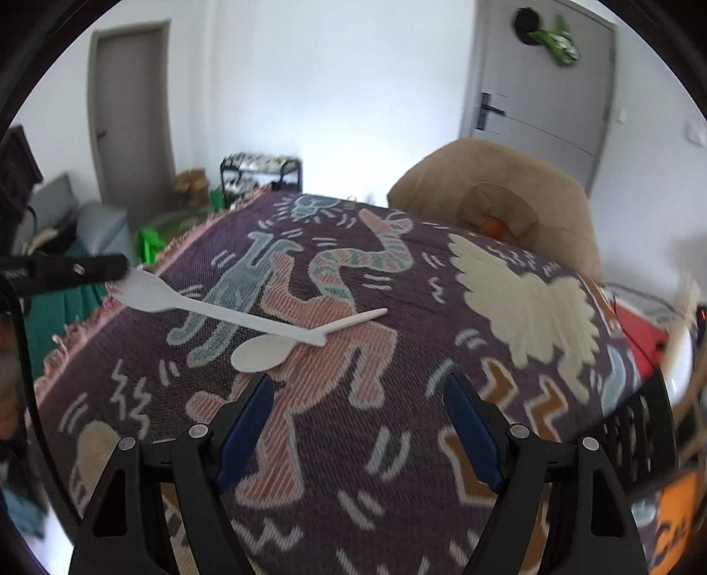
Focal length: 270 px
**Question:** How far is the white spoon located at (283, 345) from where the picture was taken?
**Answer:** 0.225 m.

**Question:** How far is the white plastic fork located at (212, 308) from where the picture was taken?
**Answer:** 0.251 m.

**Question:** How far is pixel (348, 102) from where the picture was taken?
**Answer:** 1.333 m.

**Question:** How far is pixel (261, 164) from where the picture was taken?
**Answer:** 1.568 m.

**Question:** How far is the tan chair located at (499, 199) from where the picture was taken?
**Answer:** 0.554 m.

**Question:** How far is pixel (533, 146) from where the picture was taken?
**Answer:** 1.097 m.

